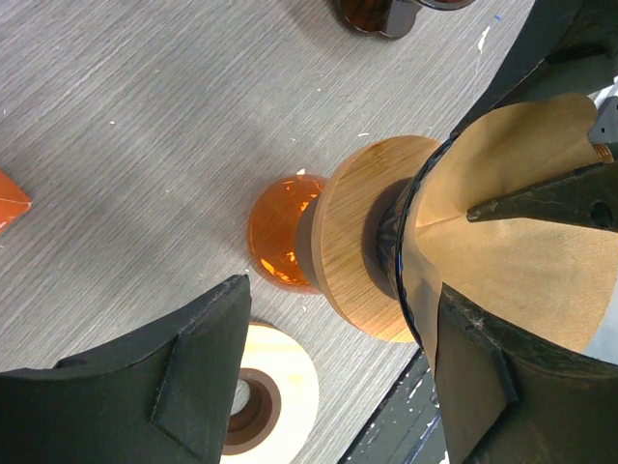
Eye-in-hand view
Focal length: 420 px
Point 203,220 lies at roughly 299 mm from the camera.
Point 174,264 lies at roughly 293 mm from the camera.
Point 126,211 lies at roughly 280 mm from the camera.
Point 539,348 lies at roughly 79 mm from the camera.
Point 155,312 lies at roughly 290 mm from the camera.
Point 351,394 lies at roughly 355 mm from the camera.
